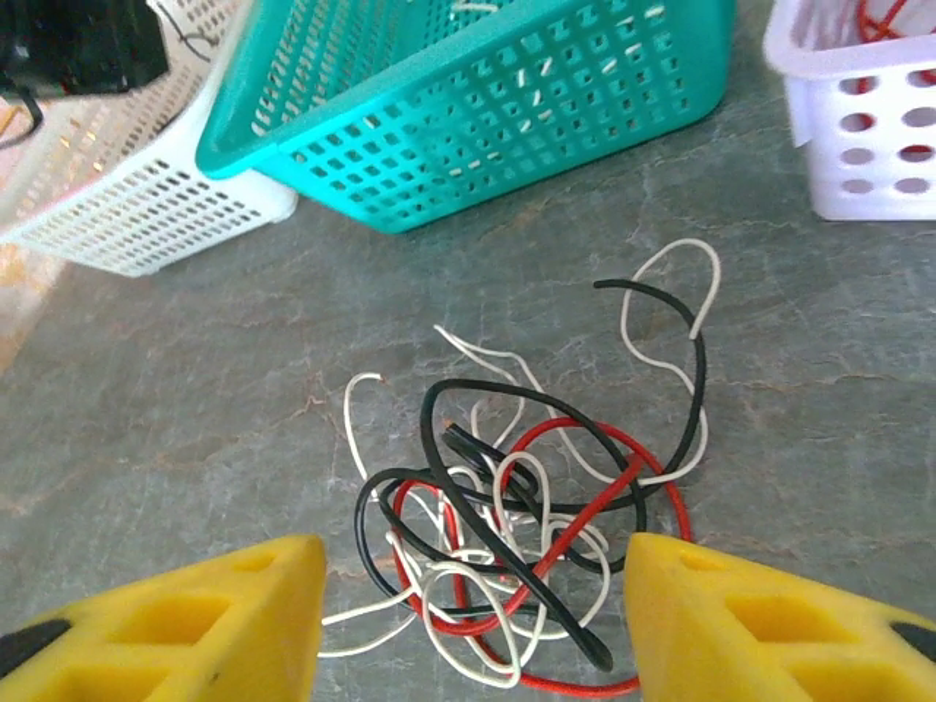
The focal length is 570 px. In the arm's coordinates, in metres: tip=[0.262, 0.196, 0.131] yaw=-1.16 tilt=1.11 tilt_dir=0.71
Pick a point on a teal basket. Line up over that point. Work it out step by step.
Teal basket: pixel (404, 113)
Going straight down, the gripper lands at: (662, 632)
Gap right in the image ~ -0.049 m
Gap up in the image ~ 0.184 m
Image right, in the arm's axes = (cos(yaw), sin(yaw)) = (cos(-1.16), sin(-1.16)) = (0.399, -0.917)
Image up, in the arm's axes = (-sin(yaw), cos(yaw)) = (0.917, 0.399)
Move = gap right * image right + gap up * image up = -0.049 * (0.399, -0.917) + 0.184 * (0.917, 0.399) = (0.149, 0.118) m
Goal = tip + move = (0.262, 0.196) + (0.149, 0.118) = (0.411, 0.314) m
Length of the move = sqrt(0.149**2 + 0.118**2) = 0.190 m
Lined up before the move (within 0.02 m)? 0.190 >= 0.02, so no
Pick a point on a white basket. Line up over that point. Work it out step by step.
White basket: pixel (135, 208)
Going straight down, the gripper lands at: (662, 632)
Gap right in the image ~ -0.272 m
Gap up in the image ~ 0.253 m
Image right, in the arm's axes = (cos(yaw), sin(yaw)) = (cos(-1.16), sin(-1.16)) = (0.399, -0.917)
Image up, in the arm's axes = (-sin(yaw), cos(yaw)) = (0.917, 0.399)
Move = gap right * image right + gap up * image up = -0.272 * (0.399, -0.917) + 0.253 * (0.917, 0.399) = (0.123, 0.350) m
Goal = tip + move = (0.262, 0.196) + (0.123, 0.350) = (0.385, 0.546) m
Length of the move = sqrt(0.123**2 + 0.350**2) = 0.371 m
Lined up before the move (within 0.02 m)? 0.371 >= 0.02, so no
